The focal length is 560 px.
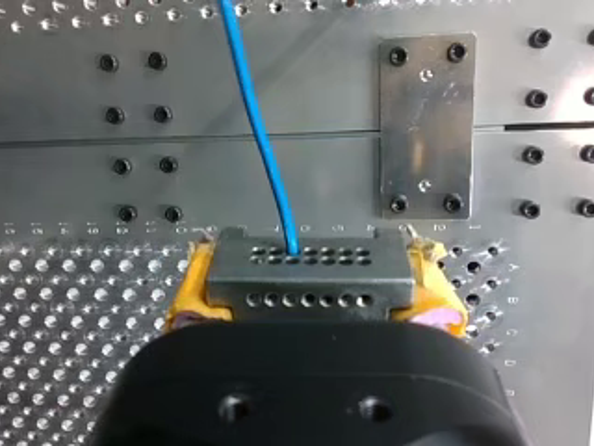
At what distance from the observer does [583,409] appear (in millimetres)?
352

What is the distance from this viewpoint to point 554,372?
1.154 ft

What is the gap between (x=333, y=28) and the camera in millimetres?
336

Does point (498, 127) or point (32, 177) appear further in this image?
point (32, 177)

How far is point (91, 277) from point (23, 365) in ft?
0.290

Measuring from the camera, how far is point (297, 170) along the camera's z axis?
0.358 m

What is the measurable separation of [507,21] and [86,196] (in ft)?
0.907

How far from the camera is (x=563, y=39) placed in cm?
31.1

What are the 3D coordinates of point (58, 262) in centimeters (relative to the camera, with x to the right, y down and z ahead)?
(-16.0, 2.7, 38.0)

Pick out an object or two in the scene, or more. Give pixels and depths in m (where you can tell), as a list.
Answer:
- grey connector (307, 272)
- blue cable (258, 131)
- bolted metal plate (427, 127): 0.333 m

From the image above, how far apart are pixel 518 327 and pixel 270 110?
209 millimetres

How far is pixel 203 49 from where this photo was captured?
0.350 meters

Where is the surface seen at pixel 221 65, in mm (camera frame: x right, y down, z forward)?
(-46, -96, 348)

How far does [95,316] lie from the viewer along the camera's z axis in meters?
0.383

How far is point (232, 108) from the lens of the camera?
34.9 cm

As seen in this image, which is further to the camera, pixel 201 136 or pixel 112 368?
pixel 112 368

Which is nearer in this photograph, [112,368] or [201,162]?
[201,162]

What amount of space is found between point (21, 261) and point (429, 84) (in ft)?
0.954
